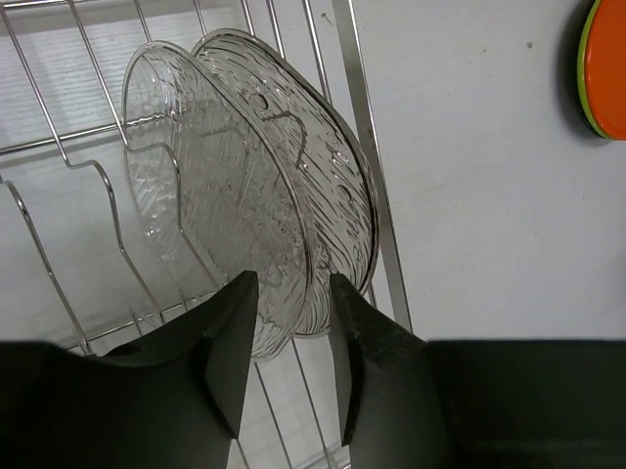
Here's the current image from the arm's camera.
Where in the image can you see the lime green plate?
(581,64)

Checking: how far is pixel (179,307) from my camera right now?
approx. 10.3 inches

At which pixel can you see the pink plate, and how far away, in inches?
not found

